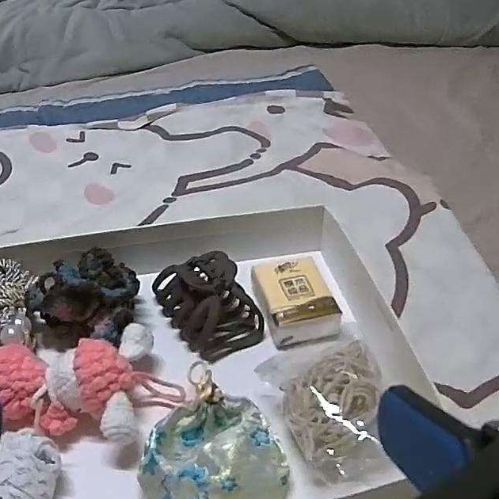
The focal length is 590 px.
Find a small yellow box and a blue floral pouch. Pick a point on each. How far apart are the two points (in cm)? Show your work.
Small yellow box: pixel (298, 302), depth ≈ 44.6 cm
Blue floral pouch: pixel (214, 469), depth ≈ 33.4 cm
Gap in the image plane ≈ 11.2 cm
Depth gap = 44.6 - 33.4 = 11.2 cm
Total distance = √(gap in the image plane² + depth gap²) = √(11.2² + 11.2²) = 15.8 cm
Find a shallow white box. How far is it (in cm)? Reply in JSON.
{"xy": [372, 297], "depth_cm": 43.4}
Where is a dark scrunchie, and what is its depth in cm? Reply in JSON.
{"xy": [83, 302], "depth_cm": 43.2}
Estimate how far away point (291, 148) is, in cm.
66.6
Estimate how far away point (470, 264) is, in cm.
49.2
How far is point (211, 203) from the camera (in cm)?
60.0
